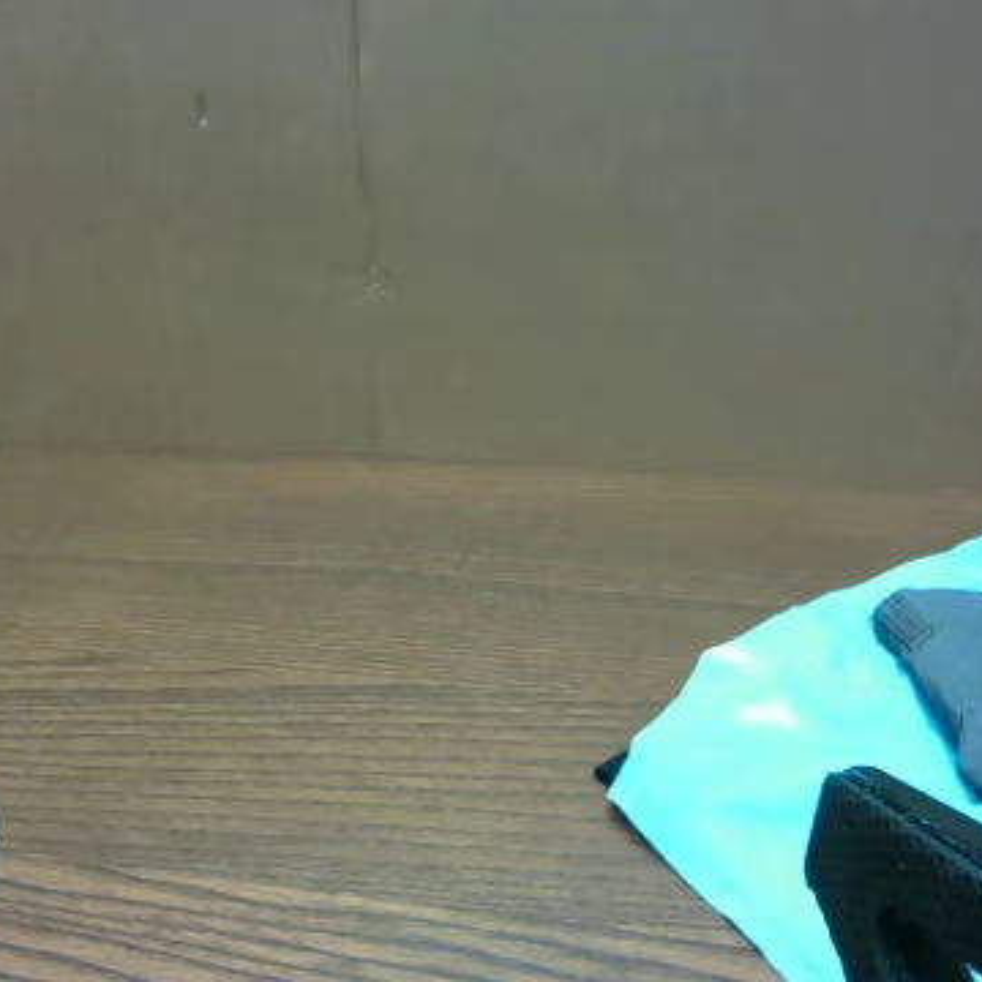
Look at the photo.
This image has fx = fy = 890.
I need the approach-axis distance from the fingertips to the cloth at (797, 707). 230 mm
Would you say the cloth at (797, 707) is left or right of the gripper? right
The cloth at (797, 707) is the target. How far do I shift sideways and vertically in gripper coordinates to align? right by 167 mm / down by 169 mm
